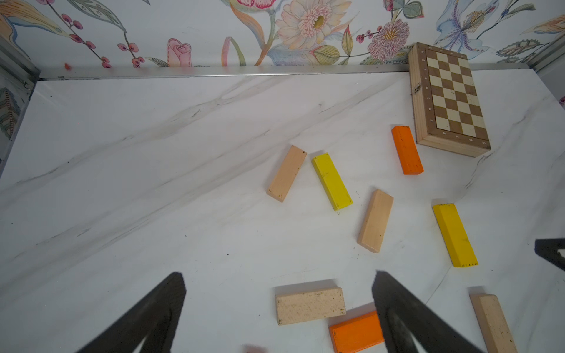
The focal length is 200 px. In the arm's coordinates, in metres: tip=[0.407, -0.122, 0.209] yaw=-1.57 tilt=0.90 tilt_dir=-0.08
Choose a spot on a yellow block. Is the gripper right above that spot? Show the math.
Yellow block: pixel (463, 259)
Going straight down, the gripper lands at: (265, 273)
Offset right in the image ≈ 0.293 m
Offset up in the image ≈ 0.017 m
Image right, in the arm's axes = (cos(yaw), sin(yaw)) = (cos(-1.57), sin(-1.57)) = (0.001, -1.000)
Image up, in the arm's axes = (-sin(yaw), cos(yaw)) = (1.000, 0.001)
Move = offset right · image right + offset up · image up = 0.293 · (0.001, -1.000) + 0.017 · (1.000, 0.001) = (0.017, -0.293) m
New position = tip + move = (0.407, -0.122) + (0.017, -0.293) = (0.424, -0.415) m
Length of the move = √(0.017² + (-0.293)²) = 0.293 m
Lined up (within 0.02 m)? 0.293 ≥ 0.02, so no
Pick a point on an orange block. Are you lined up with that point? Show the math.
Orange block: pixel (410, 163)
Going straight down, the gripper lands at: (265, 273)
Offset right in the image ≈ 0.249 m
Offset up in the image ≈ 0.162 m
Image right, in the arm's axes = (cos(yaw), sin(yaw)) = (cos(-1.57), sin(-1.57)) = (0.001, -1.000)
Image up, in the arm's axes = (-sin(yaw), cos(yaw)) = (1.000, 0.001)
Move = offset right · image right + offset up · image up = 0.249 · (0.001, -1.000) + 0.162 · (1.000, 0.001) = (0.162, -0.249) m
New position = tip + move = (0.407, -0.122) + (0.162, -0.249) = (0.569, -0.371) m
Length of the move = √(0.162² + (-0.249)²) = 0.297 m
Lined up (within 0.02 m)? 0.297 ≥ 0.02, so no
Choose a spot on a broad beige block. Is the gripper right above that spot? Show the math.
Broad beige block: pixel (318, 304)
Going straight down, the gripper lands at: (265, 273)
Offset right in the image ≈ 0.069 m
Offset up in the image ≈ -0.034 m
Image right, in the arm's axes = (cos(yaw), sin(yaw)) = (cos(-1.57), sin(-1.57)) = (0.001, -1.000)
Image up, in the arm's axes = (-sin(yaw), cos(yaw)) = (1.000, 0.001)
Move = offset right · image right + offset up · image up = 0.069 · (0.001, -1.000) + (-0.034) · (1.000, 0.001) = (-0.034, -0.069) m
New position = tip + move = (0.407, -0.122) + (-0.034, -0.069) = (0.373, -0.191) m
Length of the move = √((-0.034)² + (-0.069)²) = 0.077 m
Lined up (within 0.02 m)? 0.077 ≥ 0.02, so no
